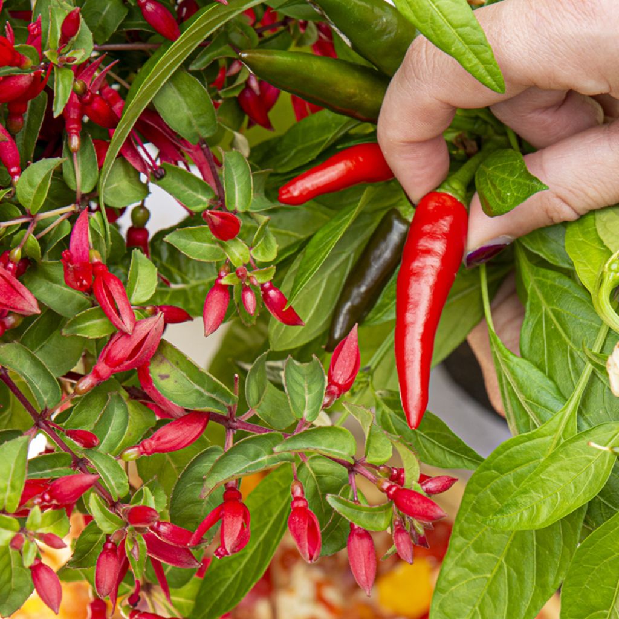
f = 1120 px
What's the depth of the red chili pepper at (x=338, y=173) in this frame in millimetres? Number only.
305

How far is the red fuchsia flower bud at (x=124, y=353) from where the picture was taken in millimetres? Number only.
248

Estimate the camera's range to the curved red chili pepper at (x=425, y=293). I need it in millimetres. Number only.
290

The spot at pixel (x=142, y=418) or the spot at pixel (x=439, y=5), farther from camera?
spot at pixel (x=142, y=418)

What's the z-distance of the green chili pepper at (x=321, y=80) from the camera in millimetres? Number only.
293

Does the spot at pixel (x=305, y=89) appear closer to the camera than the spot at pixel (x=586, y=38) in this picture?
No

